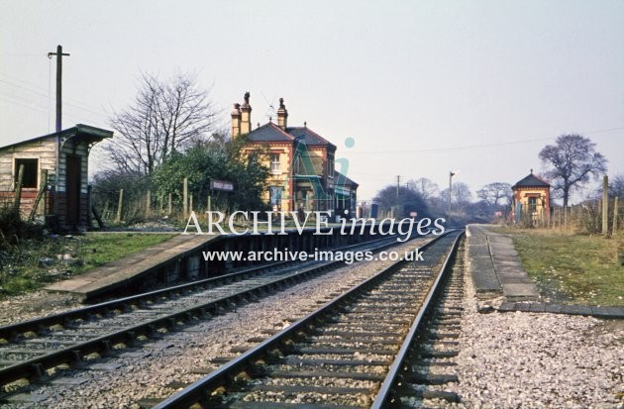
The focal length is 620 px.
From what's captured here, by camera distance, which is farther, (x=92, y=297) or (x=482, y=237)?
(x=482, y=237)

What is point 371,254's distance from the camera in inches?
961

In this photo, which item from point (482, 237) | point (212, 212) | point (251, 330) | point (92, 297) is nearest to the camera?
point (251, 330)

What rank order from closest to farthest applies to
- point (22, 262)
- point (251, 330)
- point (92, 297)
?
1. point (251, 330)
2. point (92, 297)
3. point (22, 262)

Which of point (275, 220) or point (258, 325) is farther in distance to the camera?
point (275, 220)

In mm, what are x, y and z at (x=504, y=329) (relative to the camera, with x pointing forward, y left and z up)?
(8148, -2540, -1645)

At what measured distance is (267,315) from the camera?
9508mm

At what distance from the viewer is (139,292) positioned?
12562 mm

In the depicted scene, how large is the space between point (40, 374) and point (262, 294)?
642 centimetres

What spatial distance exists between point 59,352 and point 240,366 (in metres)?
1.94

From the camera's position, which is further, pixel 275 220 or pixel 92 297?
pixel 275 220

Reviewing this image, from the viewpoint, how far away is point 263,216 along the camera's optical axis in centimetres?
3291

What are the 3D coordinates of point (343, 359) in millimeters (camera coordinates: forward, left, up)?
(6215, -314, -1563)

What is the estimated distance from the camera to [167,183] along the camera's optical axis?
2880cm

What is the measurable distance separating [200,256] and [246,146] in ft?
65.1

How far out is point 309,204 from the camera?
46.7m

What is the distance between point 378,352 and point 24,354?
3.82 m

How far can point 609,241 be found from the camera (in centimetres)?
1867

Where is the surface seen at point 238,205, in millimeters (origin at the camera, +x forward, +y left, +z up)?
(30375, 3626, -49)

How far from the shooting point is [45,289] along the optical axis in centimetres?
1112

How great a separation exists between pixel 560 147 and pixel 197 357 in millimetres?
75345

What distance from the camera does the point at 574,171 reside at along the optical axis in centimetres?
7456

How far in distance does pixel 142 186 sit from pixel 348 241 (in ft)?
35.3
